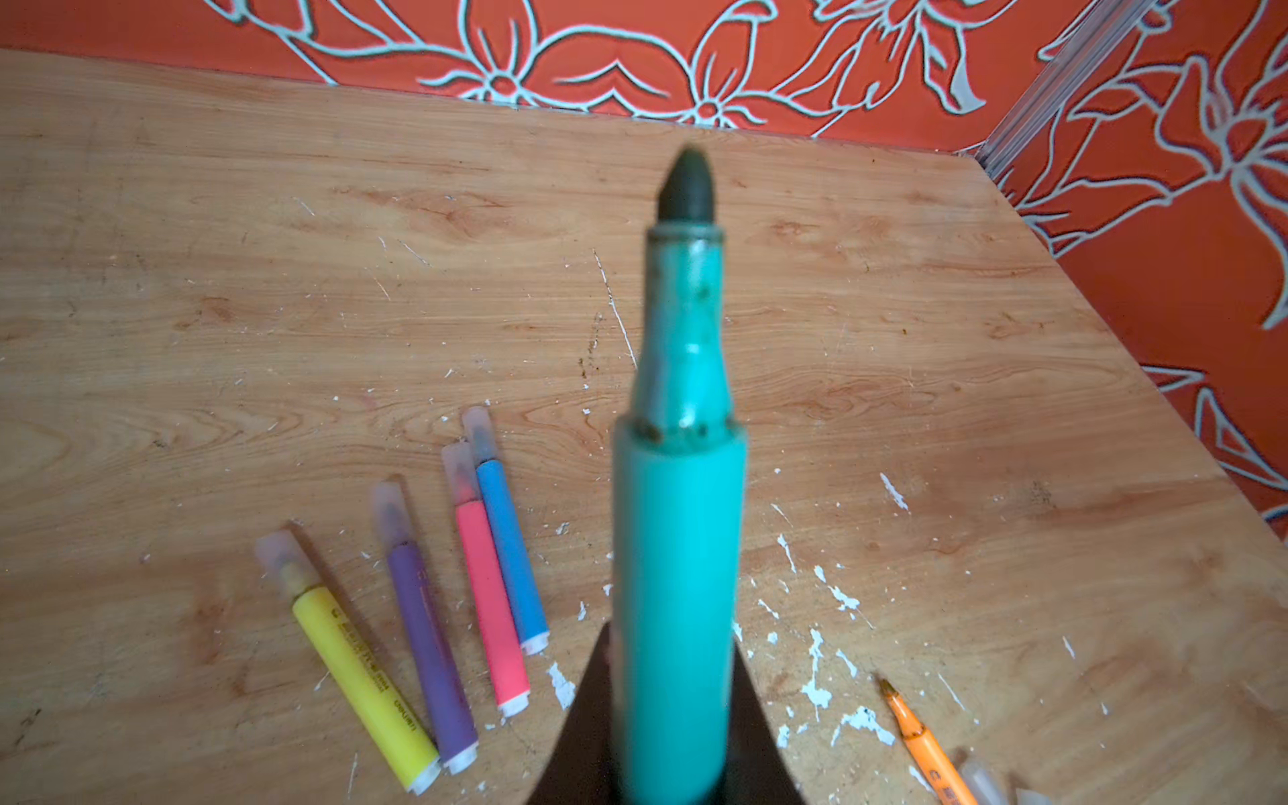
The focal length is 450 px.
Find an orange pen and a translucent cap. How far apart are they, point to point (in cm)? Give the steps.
Orange pen: at (928, 753), depth ≈ 24.2 cm
Translucent cap: at (458, 457), depth ≈ 26.3 cm
Offset in the image plane ≈ 29.8 cm
Depth offset = 26.3 - 24.2 = 2.1 cm
Distance = sqrt(offset in the image plane^2 + depth offset^2) = sqrt(29.8^2 + 2.1^2) = 29.9 cm
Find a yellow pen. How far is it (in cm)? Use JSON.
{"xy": [378, 702], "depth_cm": 20.1}
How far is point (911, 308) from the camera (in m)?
0.44
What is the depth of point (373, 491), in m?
0.25
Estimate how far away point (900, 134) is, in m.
0.63
